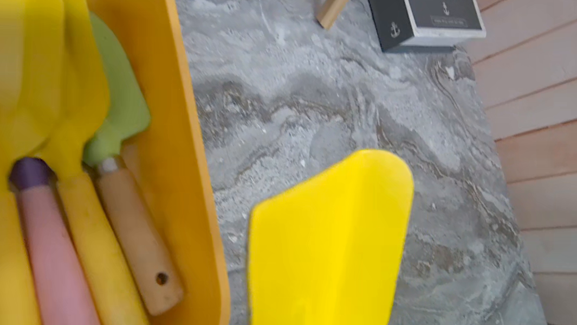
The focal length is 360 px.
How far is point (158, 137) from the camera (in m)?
0.22
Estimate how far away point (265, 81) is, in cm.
31.2
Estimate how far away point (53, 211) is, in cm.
19.2
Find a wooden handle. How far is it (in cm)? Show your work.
Pixel: (137, 234)
Edge pixels: (112, 171), (169, 308)
Size in the image = √((169 - 112)² + (308 - 171)²) = 148 px
Real size ≈ 7.9 cm
Distance from the camera = focal length · real size / size in the image = 360 · 7.9 / 148 = 19.2 cm
